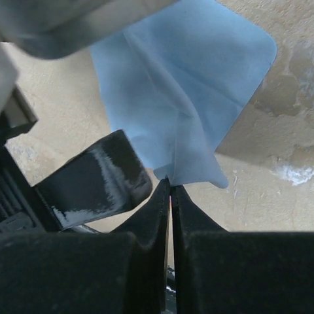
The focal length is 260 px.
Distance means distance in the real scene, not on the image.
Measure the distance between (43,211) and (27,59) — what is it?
0.17 m

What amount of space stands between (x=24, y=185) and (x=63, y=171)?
0.94 inches

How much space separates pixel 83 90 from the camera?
0.660 feet

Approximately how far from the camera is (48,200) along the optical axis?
3.96 inches

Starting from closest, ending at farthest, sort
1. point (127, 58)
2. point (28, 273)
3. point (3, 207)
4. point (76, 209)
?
point (28, 273) < point (76, 209) < point (3, 207) < point (127, 58)

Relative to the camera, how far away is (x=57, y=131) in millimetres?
239

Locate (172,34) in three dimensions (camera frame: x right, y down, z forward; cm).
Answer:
(0.9, -7.0, 14.7)

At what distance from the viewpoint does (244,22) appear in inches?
4.94

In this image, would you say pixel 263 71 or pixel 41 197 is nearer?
pixel 41 197

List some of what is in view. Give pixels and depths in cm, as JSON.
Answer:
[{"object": "light-blue cloth", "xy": [180, 85], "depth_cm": 15.8}]

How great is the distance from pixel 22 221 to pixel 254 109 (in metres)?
0.13

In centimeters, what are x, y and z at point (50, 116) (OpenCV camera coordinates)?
(-9.4, -3.6, 23.5)

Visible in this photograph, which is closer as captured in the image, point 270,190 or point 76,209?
point 76,209

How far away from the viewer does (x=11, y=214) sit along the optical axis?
4.59 inches

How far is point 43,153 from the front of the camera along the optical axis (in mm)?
267

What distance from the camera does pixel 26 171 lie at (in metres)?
0.30

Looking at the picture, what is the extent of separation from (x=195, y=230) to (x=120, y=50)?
0.432 ft

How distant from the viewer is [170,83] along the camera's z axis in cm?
15.7
